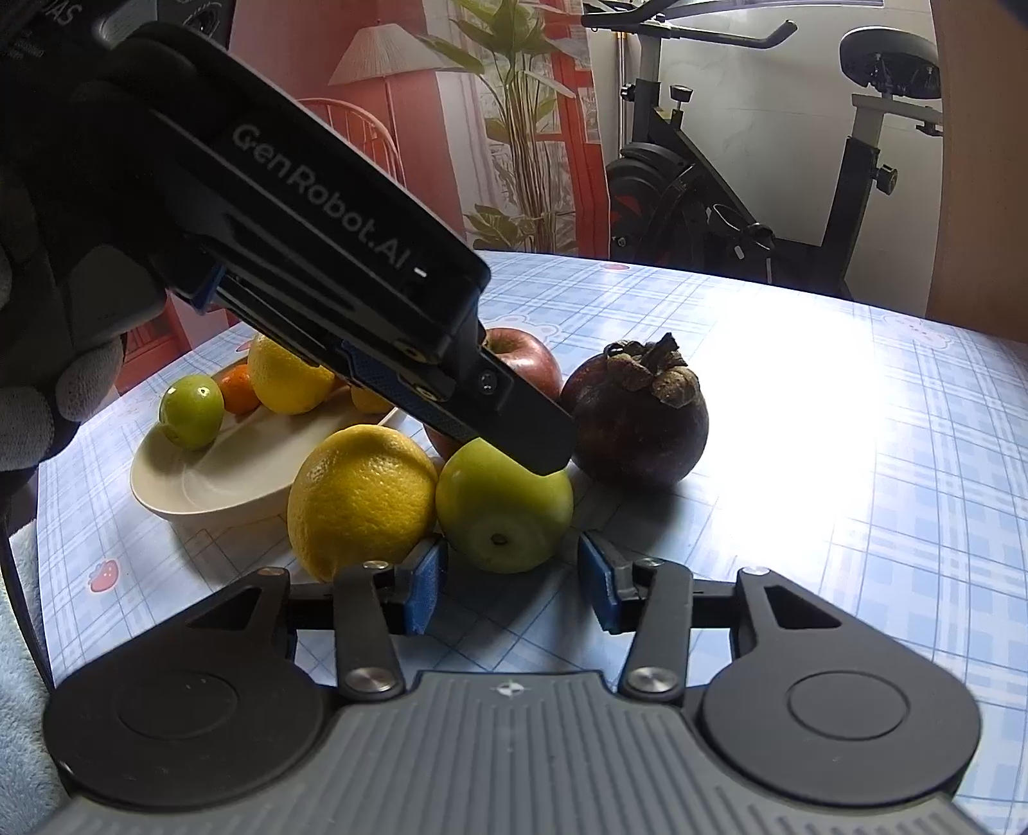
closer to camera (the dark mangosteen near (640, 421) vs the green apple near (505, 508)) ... green apple
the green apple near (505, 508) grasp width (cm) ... 4.4
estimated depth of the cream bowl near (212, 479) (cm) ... 24.5
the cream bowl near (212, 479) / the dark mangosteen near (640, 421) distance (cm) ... 23.5
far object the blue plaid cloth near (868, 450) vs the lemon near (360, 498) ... blue plaid cloth
